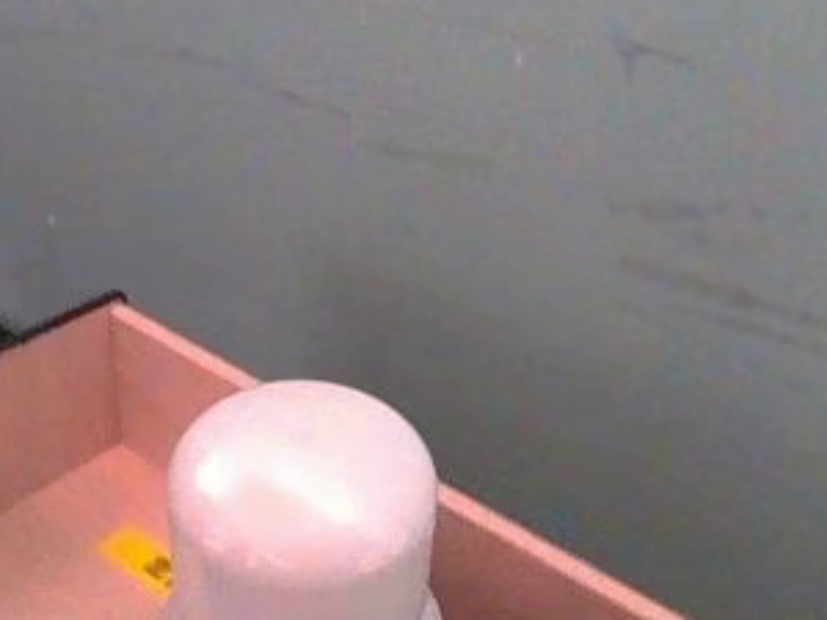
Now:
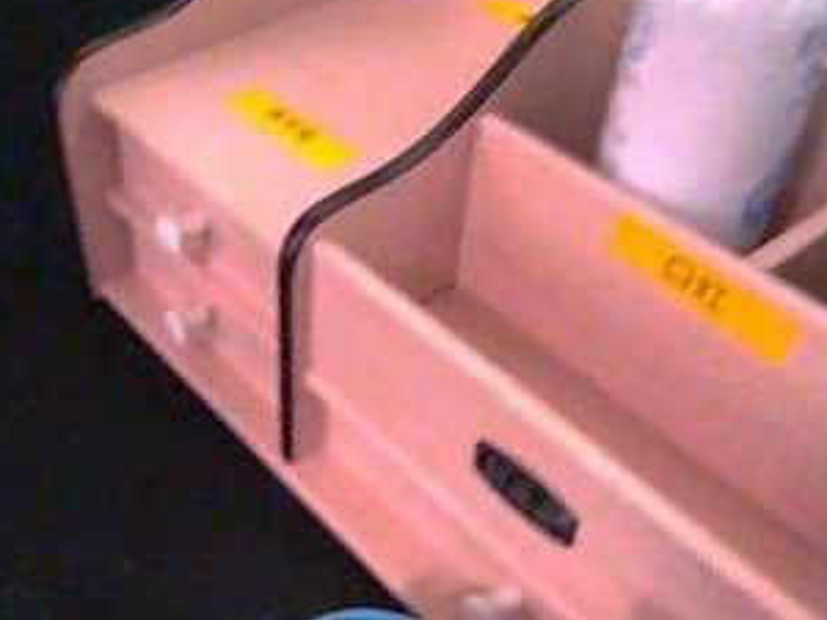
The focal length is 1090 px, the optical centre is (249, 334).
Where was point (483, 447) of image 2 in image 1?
out of view
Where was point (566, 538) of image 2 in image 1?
out of view
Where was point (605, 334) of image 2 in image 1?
out of view
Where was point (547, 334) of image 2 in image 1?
out of view
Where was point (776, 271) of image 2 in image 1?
out of view
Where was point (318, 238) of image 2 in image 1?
out of view
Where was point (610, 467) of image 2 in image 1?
out of view
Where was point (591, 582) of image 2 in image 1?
out of view
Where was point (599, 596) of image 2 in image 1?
out of view
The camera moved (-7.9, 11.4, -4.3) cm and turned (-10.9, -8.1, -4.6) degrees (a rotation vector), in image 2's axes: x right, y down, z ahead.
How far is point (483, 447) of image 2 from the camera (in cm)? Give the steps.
Same point in image 1: out of view, so can't triangulate
Estimated depth ≈ 24.8 cm
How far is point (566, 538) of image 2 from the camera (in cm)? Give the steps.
Same point in image 1: out of view, so can't triangulate
Estimated depth ≈ 23.6 cm
